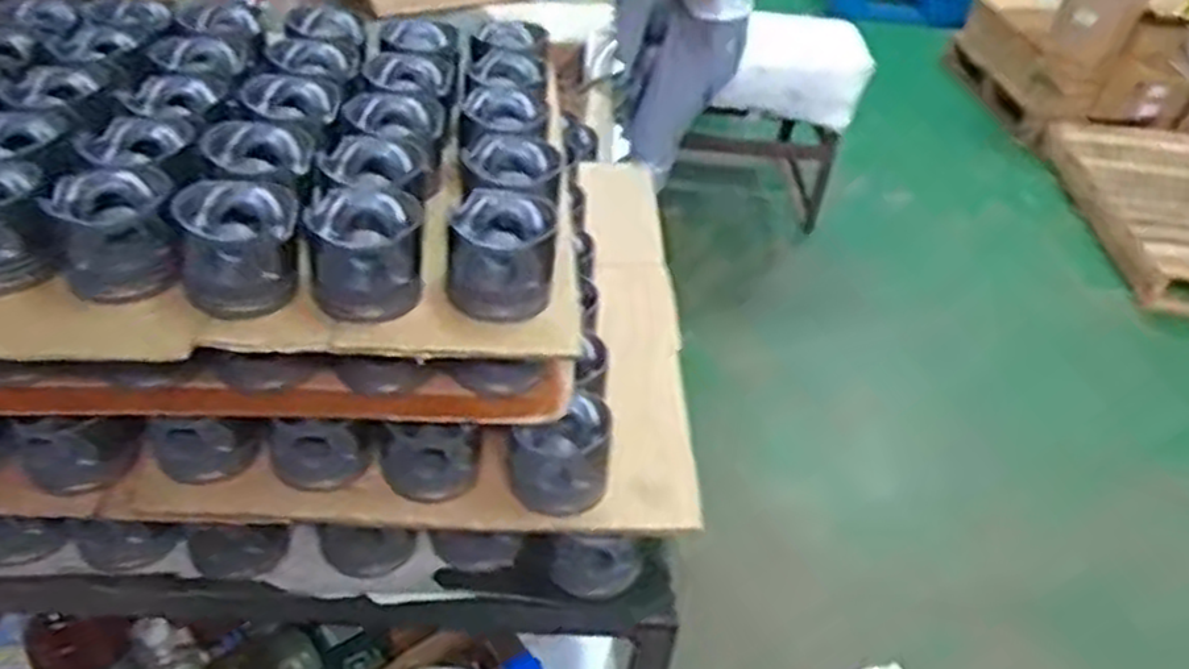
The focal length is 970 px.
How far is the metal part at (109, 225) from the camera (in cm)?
77.1
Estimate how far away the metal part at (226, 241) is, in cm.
76.9
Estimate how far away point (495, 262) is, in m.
0.765
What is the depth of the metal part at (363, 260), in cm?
78.4
